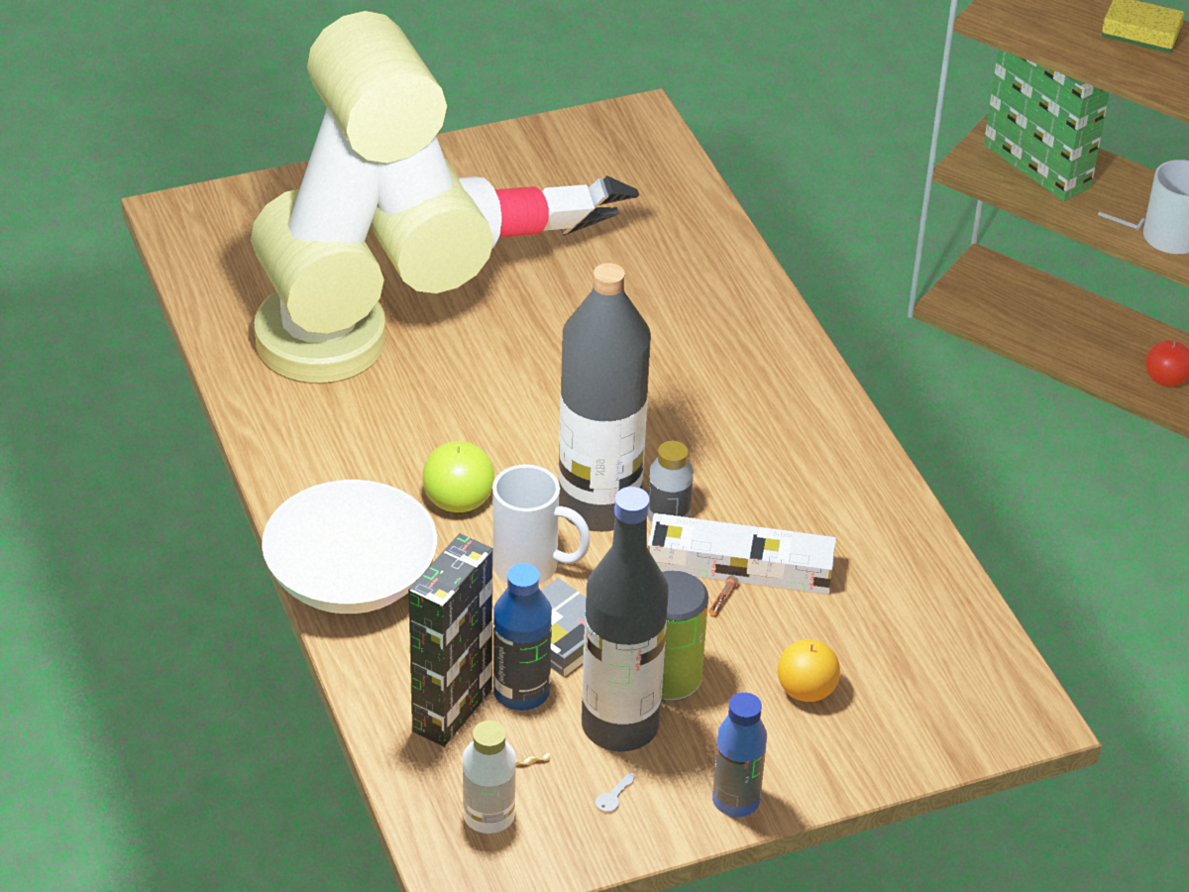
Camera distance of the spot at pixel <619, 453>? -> about 2.80 m
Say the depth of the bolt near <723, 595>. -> about 2.80 m
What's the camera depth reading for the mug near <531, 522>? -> about 2.75 m
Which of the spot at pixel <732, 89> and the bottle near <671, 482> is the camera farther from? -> the spot at pixel <732, 89>
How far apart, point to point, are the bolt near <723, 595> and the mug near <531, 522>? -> about 0.21 m
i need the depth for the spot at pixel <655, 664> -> about 2.59 m
